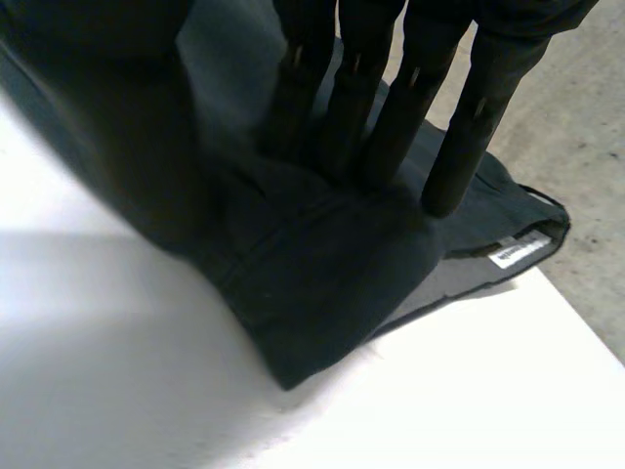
**Question:** The spot at pixel (x=598, y=360) — depth? Tell me briefly.
**Answer:** Its depth is about 17.2 inches.

**Question:** How long would a straight line from the spot at pixel (x=583, y=250) to the spot at pixel (x=599, y=92) be? Tell me briefly.
**Answer:** Roughly 8.7 inches.

**Question:** Depth to the spot at pixel (x=608, y=202), please. Tell me briefly.
**Answer:** Around 20.3 inches.

